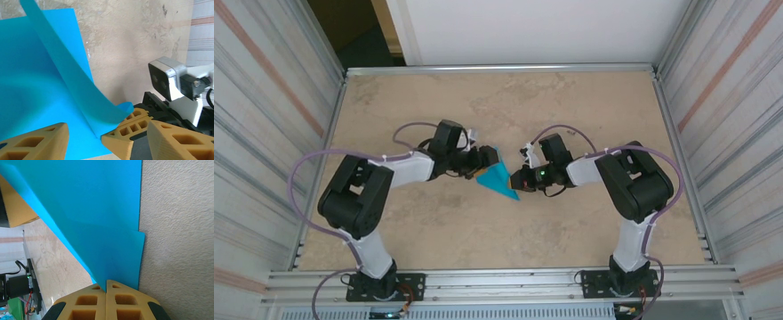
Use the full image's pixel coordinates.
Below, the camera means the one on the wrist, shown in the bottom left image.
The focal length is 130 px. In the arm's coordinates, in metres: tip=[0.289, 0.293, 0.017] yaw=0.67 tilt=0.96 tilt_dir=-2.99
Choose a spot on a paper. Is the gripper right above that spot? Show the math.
Paper: at (100, 210)
Spot straight below the gripper: (115, 283)
Offset right in the picture: about 0.010 m, ignoring height (the point only appears left of the landing spot because of the viewpoint)
Offset up in the picture: about 0.052 m
Picture right, in the arm's axes = (cos(yaw), sin(yaw)) = (cos(0.67), sin(0.67)) = (0.784, 0.621)
Picture up, in the arm's axes = (-sin(yaw), cos(yaw)) = (-0.621, 0.784)
Move = offset right * picture right + offset up * picture up = 0.010 * (0.784, 0.621) + 0.052 * (-0.621, 0.784) = (-0.024, 0.047) m
Target = tip + move = (0.289, 0.293) + (-0.024, 0.047) = (0.265, 0.340) m
Distance to move = sqrt((-0.024)^2 + 0.047^2) = 0.053 m
Lined up (within 0.02 m)? 0.053 >= 0.02, so no
